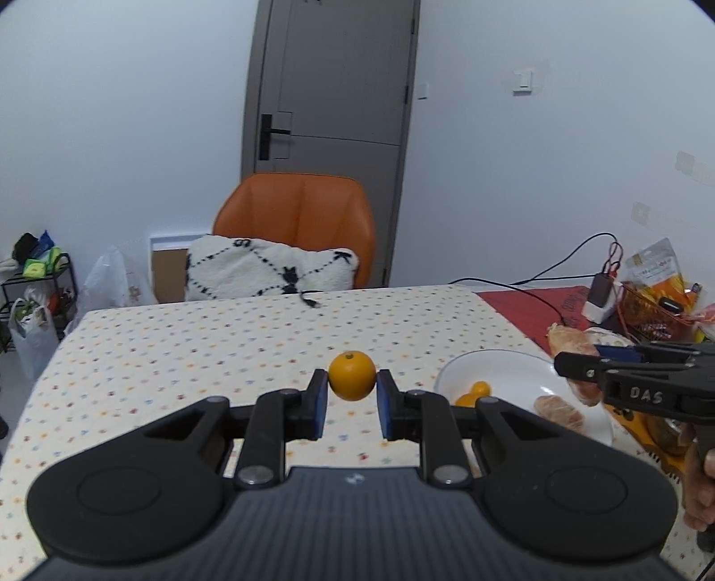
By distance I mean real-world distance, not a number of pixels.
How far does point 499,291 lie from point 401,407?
0.629 metres

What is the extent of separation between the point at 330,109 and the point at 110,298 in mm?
1425

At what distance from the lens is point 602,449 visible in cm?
5.5

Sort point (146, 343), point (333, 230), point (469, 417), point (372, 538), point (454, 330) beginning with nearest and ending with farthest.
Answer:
point (372, 538), point (469, 417), point (146, 343), point (454, 330), point (333, 230)

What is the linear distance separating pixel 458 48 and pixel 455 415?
166.7cm

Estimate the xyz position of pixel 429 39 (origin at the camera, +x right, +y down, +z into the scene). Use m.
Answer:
(0.401, -1.390, 1.350)

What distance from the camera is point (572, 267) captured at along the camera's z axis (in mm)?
865

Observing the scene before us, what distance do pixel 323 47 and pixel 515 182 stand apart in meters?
1.172

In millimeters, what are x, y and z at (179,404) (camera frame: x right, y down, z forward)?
(-183, 110, 302)

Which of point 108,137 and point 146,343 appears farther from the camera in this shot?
point 108,137

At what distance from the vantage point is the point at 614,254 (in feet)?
1.978

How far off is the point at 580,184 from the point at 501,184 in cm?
36.1

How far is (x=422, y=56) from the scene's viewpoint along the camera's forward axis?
1439 millimetres

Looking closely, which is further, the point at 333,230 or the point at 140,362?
the point at 333,230

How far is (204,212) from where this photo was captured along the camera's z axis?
5.034ft

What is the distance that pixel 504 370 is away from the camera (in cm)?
37.0

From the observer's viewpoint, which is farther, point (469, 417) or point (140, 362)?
point (140, 362)

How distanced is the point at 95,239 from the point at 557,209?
81.14 inches

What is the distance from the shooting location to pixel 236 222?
906 millimetres

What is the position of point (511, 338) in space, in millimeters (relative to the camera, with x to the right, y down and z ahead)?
(250, 63, 485)

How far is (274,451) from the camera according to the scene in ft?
0.230

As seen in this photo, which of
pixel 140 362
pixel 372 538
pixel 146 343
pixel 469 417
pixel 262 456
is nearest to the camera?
pixel 372 538

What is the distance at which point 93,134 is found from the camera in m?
1.117
